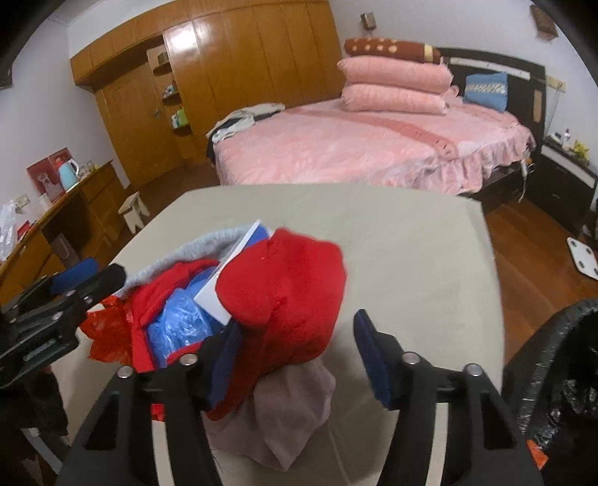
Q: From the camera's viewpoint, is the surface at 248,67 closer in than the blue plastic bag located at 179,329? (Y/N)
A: N
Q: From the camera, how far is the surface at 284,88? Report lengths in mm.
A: 2533
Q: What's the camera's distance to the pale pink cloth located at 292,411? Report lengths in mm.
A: 101
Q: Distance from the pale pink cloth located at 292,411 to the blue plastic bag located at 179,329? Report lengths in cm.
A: 7.8
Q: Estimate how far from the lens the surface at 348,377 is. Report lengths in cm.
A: 14.2
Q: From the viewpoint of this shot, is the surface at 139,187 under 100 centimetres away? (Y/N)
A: N
